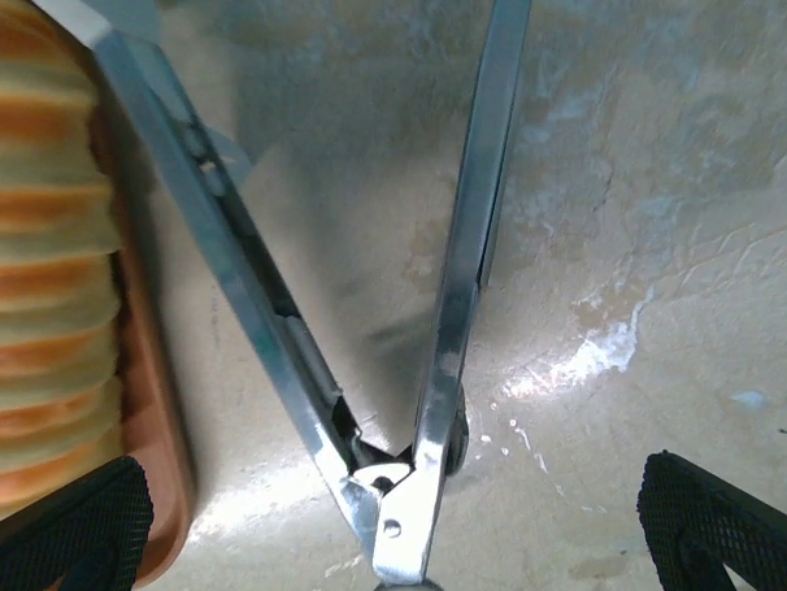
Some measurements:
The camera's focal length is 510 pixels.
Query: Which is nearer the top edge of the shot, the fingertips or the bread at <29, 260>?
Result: the bread at <29, 260>
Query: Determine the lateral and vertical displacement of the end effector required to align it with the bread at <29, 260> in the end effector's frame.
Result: 0.082 m to the left / 0.030 m up
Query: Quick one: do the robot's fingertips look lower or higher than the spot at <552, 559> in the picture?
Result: higher
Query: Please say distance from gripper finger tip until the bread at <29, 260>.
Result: 0.094 m
